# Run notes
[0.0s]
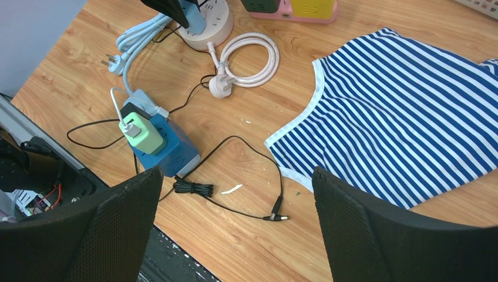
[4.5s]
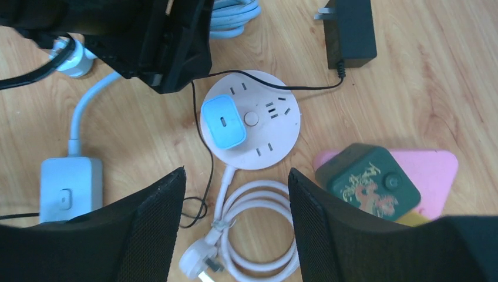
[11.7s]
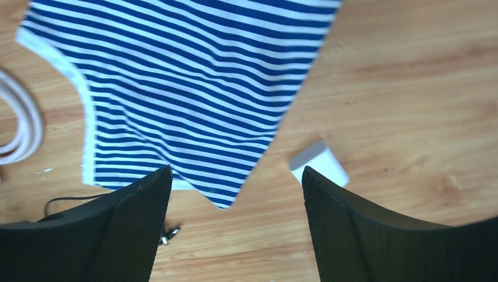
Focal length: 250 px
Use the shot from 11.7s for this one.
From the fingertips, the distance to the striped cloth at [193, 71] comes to 0.11 metres.
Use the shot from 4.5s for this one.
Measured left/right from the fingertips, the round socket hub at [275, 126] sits 0.04 metres to the right.
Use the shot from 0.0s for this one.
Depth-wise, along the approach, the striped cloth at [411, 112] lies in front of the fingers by 0.15 metres.
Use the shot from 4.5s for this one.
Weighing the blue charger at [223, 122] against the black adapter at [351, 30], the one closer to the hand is the blue charger.
